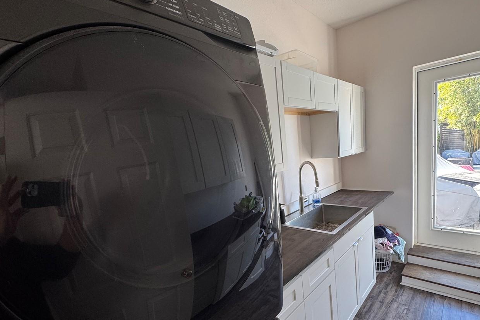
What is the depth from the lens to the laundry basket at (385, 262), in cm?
274.4
